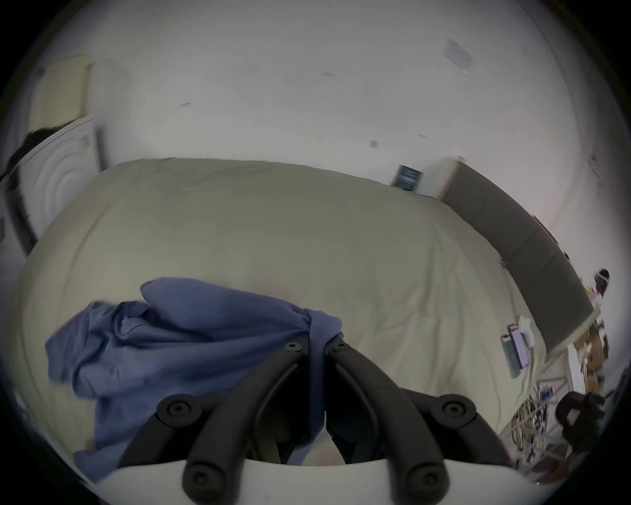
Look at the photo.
greater camera distance (the spot at pixel (463, 226), the spot at pixel (274, 192)) = spot at pixel (463, 226)
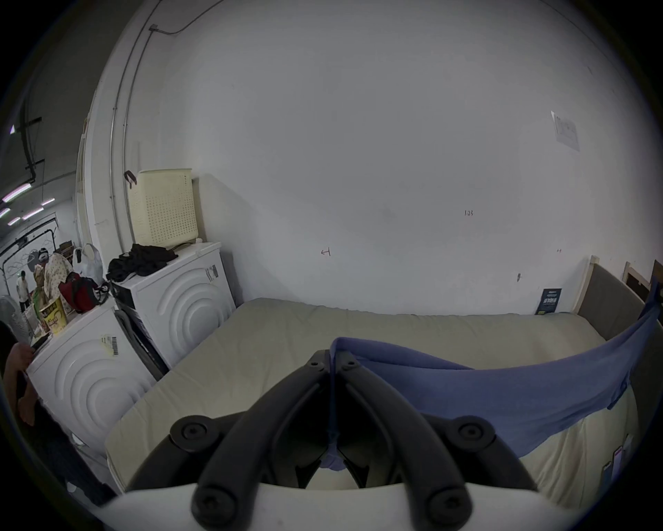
greater camera distance (the spot at pixel (224, 134), the spot at pixel (274, 111)) = spot at pixel (224, 134)
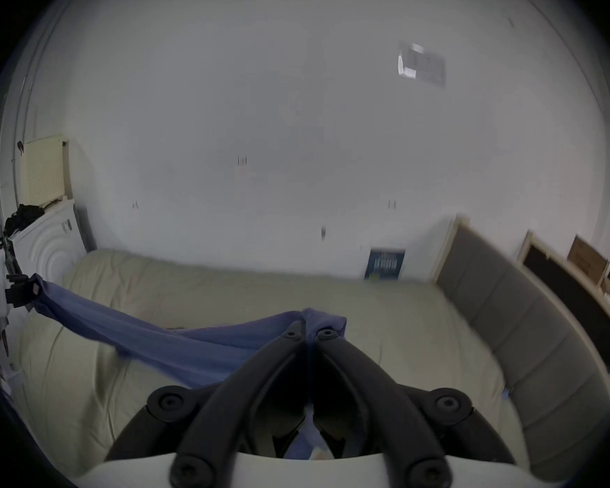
greater camera distance (the spot at pixel (442, 378), the spot at pixel (257, 92)) = spot at pixel (257, 92)
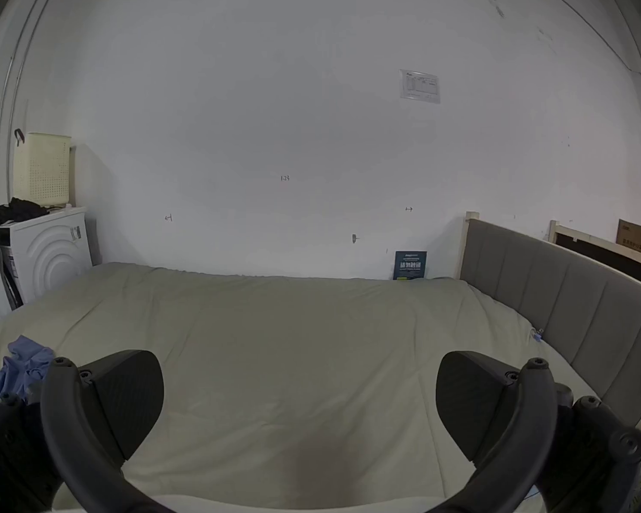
greater camera distance (the spot at pixel (312, 262), the spot at pixel (277, 144)) = spot at pixel (312, 262)
